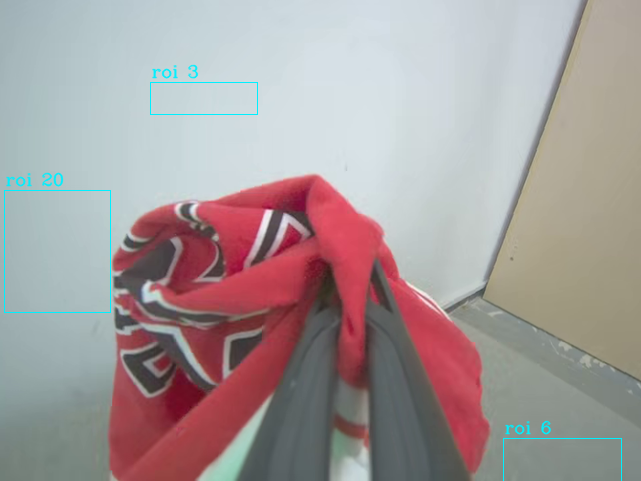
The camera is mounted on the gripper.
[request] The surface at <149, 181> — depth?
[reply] 16.2 inches
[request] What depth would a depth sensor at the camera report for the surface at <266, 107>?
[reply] 18.3 inches
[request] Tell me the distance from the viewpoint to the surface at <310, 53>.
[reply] 18.3 inches
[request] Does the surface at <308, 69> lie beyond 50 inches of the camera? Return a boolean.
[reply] false
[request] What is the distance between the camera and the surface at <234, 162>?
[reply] 18.4 inches
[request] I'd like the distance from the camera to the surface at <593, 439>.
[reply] 13.7 inches
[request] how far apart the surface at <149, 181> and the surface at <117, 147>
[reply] 1.9 inches
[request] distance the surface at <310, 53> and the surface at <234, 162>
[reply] 7.3 inches
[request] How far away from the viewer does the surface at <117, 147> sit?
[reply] 14.9 inches
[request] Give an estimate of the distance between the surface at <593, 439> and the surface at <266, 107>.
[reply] 23.7 inches
